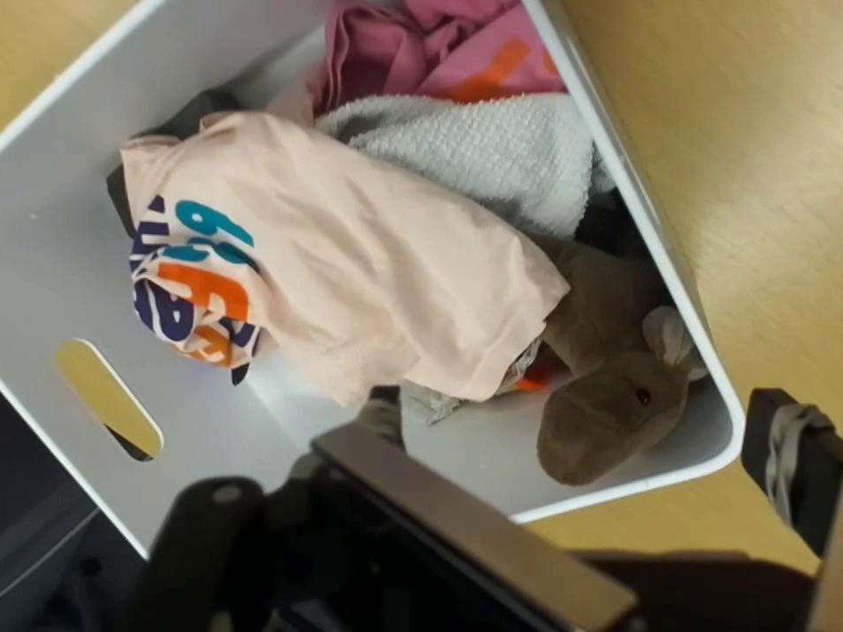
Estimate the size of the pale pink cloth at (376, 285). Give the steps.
Real size: about 27.7 cm
Edge pixels: (134, 140), (509, 364)
Size in the image = sqrt((509 - 134)^2 + (364 - 140)^2) = 437 px
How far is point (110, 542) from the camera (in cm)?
229.6
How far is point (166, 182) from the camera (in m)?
0.379
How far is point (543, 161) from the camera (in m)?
0.334
